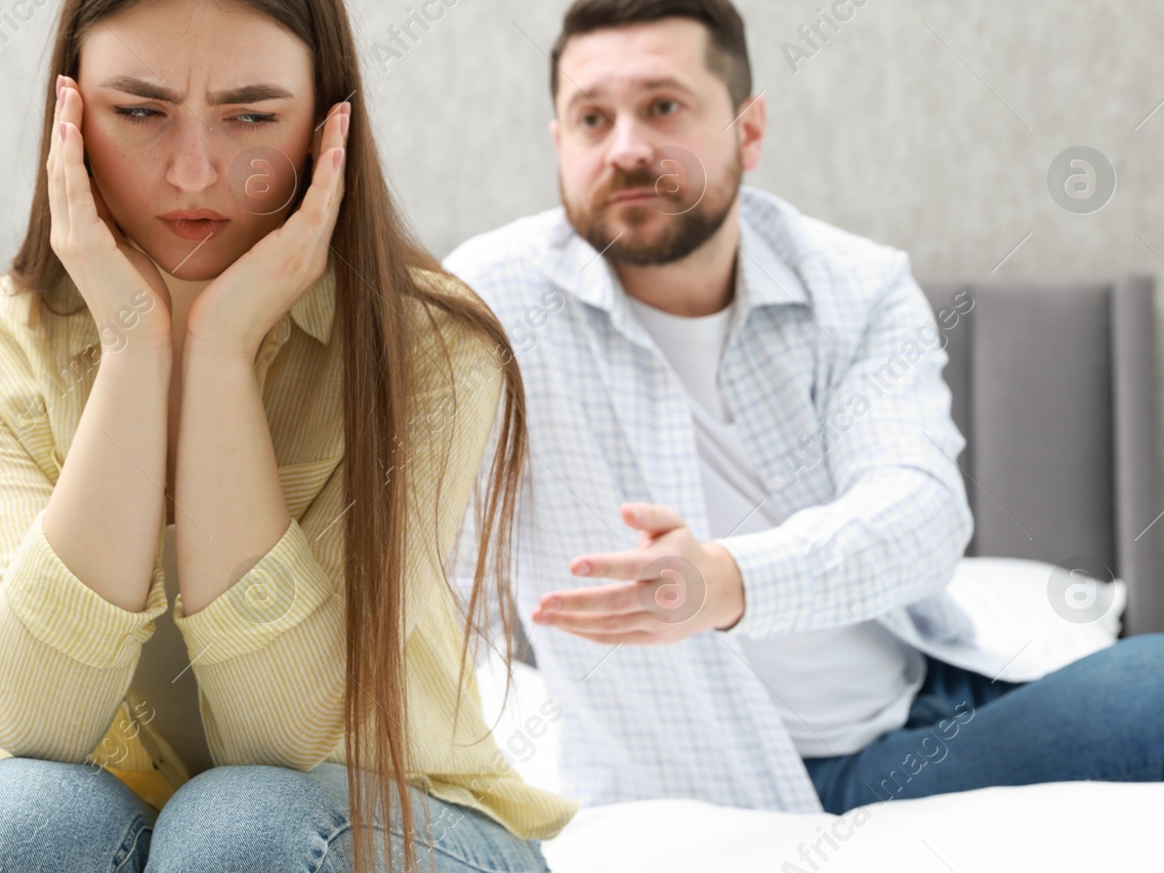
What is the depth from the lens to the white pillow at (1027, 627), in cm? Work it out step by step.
Edge pixels: (947, 589), (1126, 589)
True size across the view ≈ 25.2 cm
Apparent size = 1126 - 947 = 179 px
Focal length ≈ 1240 px
Depth = focal length · true size / apparent size = 1240 · 25.2 / 179 = 174.6 cm
